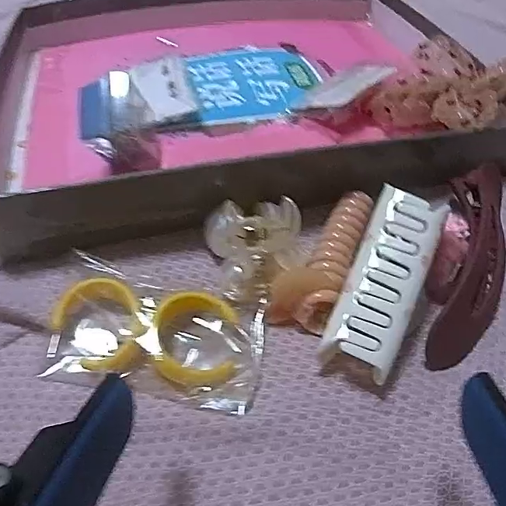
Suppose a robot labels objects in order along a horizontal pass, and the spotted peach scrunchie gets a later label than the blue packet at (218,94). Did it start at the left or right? Left.
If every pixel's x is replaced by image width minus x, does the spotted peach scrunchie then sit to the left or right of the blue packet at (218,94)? Left.
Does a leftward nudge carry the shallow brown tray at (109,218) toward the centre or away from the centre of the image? Away from the centre.
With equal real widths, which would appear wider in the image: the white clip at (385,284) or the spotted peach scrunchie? The white clip.
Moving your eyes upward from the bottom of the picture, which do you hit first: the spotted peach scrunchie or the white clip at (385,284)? The white clip.
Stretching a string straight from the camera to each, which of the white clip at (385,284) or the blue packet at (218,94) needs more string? The blue packet.
